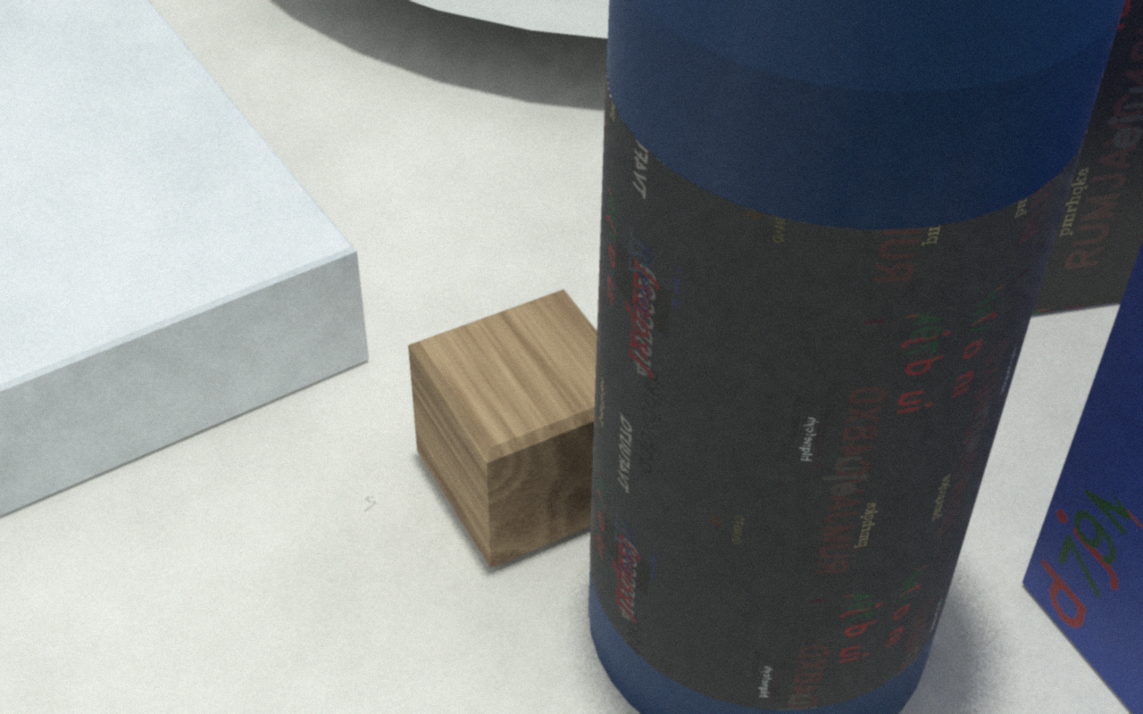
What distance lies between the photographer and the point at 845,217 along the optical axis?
0.168 m

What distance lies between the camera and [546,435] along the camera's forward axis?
0.253 metres

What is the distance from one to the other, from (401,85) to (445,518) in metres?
0.130

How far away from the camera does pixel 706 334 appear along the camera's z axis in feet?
0.612

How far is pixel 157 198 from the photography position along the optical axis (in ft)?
0.962

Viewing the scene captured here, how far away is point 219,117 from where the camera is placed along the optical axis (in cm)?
31.1

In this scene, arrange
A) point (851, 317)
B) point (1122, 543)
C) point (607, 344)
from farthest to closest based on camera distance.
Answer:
point (1122, 543), point (607, 344), point (851, 317)

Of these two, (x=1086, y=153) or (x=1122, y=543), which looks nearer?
(x=1122, y=543)

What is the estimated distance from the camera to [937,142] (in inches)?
6.32

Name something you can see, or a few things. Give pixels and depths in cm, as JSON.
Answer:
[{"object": "block", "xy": [511, 422], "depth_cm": 25.4}]

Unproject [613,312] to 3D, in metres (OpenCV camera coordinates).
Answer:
(0.005, -0.006, 0.203)

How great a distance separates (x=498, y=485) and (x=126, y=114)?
0.382 ft

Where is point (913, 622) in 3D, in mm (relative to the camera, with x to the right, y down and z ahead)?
(49, 38, 229)

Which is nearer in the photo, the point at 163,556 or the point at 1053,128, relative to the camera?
the point at 1053,128

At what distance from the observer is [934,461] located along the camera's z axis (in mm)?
200

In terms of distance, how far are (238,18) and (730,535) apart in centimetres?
23.2

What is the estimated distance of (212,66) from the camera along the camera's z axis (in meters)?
0.373

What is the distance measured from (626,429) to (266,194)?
0.112m
